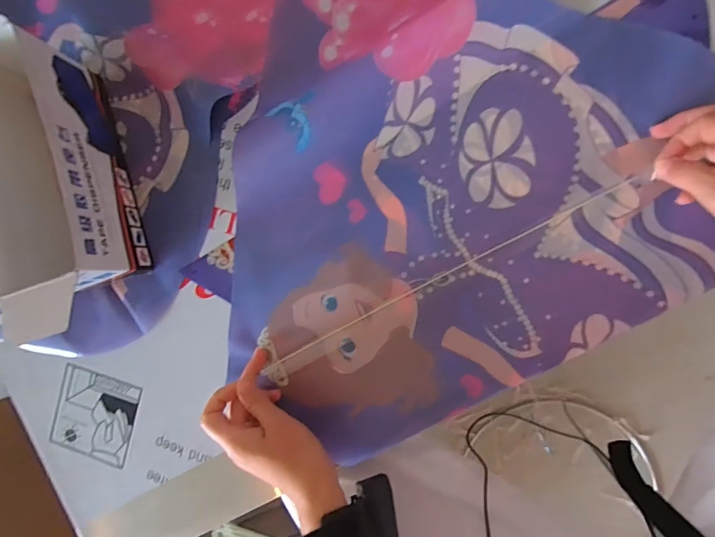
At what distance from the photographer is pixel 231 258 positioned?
43.2 cm

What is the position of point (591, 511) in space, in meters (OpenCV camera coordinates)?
(0.409, 0.423, 0.752)

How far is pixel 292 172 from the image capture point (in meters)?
0.409

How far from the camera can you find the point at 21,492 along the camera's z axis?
30.58 inches

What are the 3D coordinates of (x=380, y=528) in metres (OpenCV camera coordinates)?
(0.020, 0.225, 0.373)

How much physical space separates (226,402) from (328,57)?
335mm

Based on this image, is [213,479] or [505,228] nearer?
[505,228]

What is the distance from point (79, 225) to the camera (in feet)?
1.154

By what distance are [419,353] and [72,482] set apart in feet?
1.337

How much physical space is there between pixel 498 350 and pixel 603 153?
0.191 metres

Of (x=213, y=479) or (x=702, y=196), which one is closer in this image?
(x=702, y=196)

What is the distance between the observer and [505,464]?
2.699 ft

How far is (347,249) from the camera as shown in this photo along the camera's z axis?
16.23 inches

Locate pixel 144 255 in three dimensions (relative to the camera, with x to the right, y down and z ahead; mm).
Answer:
(-213, -13, 432)

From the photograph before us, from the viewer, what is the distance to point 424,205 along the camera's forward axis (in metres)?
0.397

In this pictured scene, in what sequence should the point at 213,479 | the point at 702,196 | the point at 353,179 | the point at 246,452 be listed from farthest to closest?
1. the point at 213,479
2. the point at 353,179
3. the point at 246,452
4. the point at 702,196

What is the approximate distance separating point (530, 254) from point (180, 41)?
395 millimetres

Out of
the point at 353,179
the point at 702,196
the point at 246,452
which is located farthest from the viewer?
the point at 353,179

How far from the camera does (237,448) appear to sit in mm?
360

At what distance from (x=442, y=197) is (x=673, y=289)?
206 millimetres

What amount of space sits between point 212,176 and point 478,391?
1.074 feet

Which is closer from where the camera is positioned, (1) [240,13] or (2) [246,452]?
(2) [246,452]

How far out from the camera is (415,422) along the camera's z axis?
0.397m
